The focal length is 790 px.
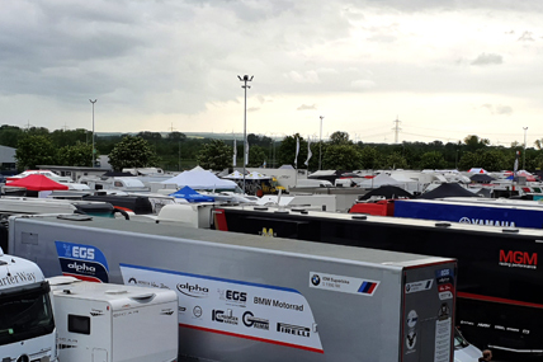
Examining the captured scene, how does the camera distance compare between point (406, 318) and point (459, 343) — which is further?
point (459, 343)

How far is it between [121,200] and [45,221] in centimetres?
1712

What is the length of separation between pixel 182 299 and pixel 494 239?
7.72 metres

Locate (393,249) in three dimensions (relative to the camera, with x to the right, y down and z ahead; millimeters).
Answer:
(3233, 1813, 20747)

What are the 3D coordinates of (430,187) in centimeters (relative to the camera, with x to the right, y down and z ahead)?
(1262, 51, 6210)

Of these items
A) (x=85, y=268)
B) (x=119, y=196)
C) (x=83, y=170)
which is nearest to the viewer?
(x=85, y=268)

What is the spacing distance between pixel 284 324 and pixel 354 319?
62.4 inches

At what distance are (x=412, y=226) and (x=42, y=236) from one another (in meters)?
9.22

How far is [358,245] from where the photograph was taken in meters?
21.5

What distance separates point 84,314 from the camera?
1498cm

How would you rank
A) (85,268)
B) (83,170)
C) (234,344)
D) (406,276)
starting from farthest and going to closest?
(83,170)
(85,268)
(234,344)
(406,276)

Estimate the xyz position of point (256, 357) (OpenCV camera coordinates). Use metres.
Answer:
(-0.27, 3.37, 15.24)

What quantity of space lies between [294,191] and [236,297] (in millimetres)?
38354

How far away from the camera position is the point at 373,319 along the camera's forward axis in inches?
531

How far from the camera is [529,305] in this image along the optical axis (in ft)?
60.1

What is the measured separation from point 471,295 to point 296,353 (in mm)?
6756

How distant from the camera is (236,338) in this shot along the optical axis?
15.5 metres

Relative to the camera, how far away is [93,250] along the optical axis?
59.7 feet

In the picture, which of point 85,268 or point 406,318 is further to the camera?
point 85,268

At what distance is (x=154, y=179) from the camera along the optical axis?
5858cm

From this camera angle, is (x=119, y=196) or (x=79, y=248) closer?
(x=79, y=248)

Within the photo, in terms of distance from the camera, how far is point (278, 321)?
14867 mm

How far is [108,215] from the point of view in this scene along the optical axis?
27.4 m
